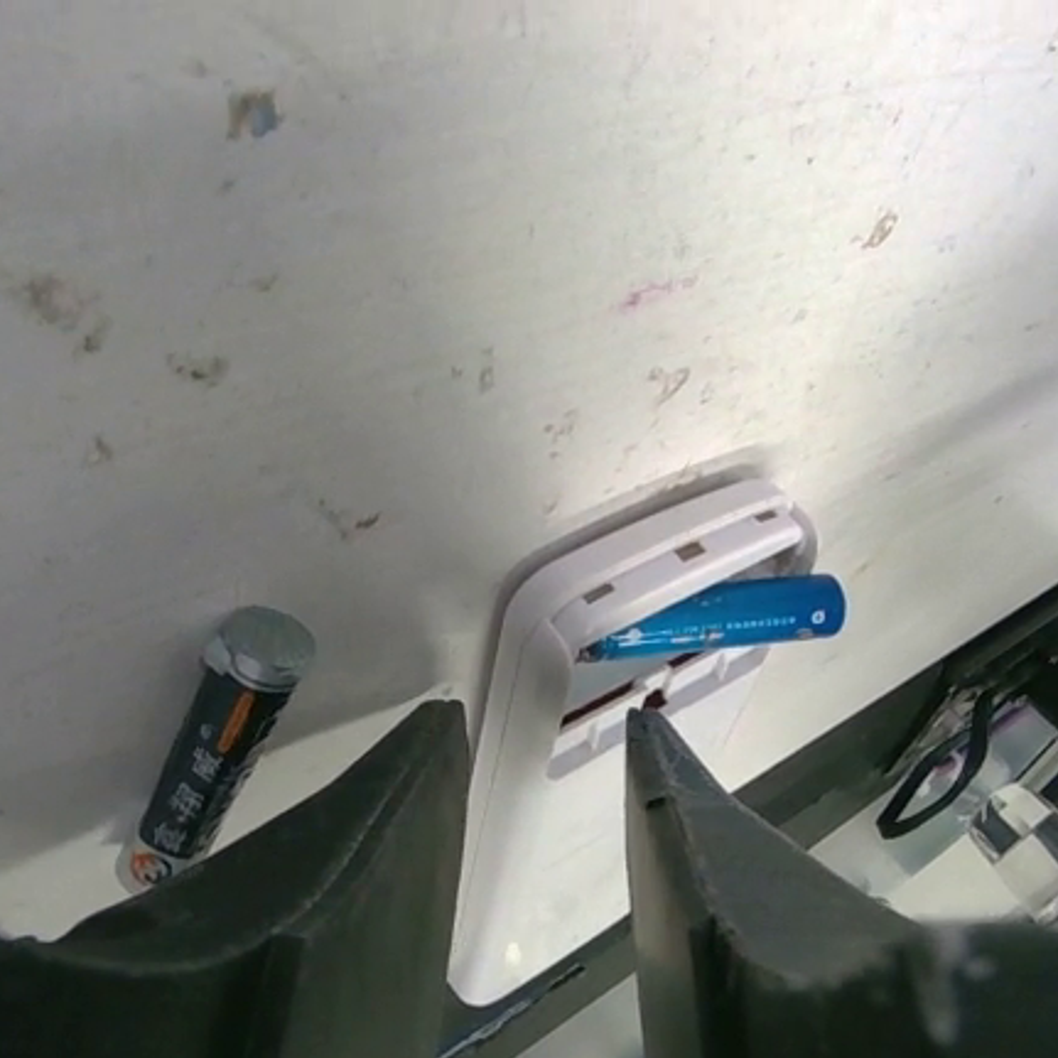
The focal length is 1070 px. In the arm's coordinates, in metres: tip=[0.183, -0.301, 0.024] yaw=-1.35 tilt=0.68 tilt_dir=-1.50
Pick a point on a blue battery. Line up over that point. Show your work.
Blue battery: at (784, 607)
Going straight down, the gripper lands at: (527, 703)
Offset right in the picture ≈ 0.041 m
Offset up in the picture ≈ -0.001 m
Picture right, in the arm's axes = (cos(yaw), sin(yaw)) = (cos(-1.35), sin(-1.35)) = (0.219, -0.976)
Picture up, in the arm's axes = (-sin(yaw), cos(yaw)) = (0.976, 0.219)
Move = offset right × picture right + offset up × picture up = 0.041 × (0.219, -0.976) + (-0.001) × (0.976, 0.219) = (0.008, -0.040) m
Target = tip + move = (0.183, -0.301) + (0.008, -0.040) = (0.191, -0.341) m
Distance to move = √(0.008² + (-0.040)²) = 0.041 m
Already lined up (within 0.02 m)? 0.041 ≥ 0.02, so no
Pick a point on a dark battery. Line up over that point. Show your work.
Dark battery: at (258, 651)
Going straight down, the gripper lands at: (527, 703)
Offset right in the picture ≈ -0.029 m
Offset up in the picture ≈ 0.036 m
Picture right, in the arm's axes = (cos(yaw), sin(yaw)) = (cos(-1.35), sin(-1.35)) = (0.219, -0.976)
Picture up, in the arm's axes = (-sin(yaw), cos(yaw)) = (0.976, 0.219)
Move = offset right × picture right + offset up × picture up = -0.029 × (0.219, -0.976) + 0.036 × (0.976, 0.219) = (0.029, 0.036) m
Target = tip + move = (0.183, -0.301) + (0.029, 0.036) = (0.212, -0.265) m
Distance to move = √(0.029² + 0.036²) = 0.046 m
Already lined up (within 0.02 m)? 0.046 ≥ 0.02, so no
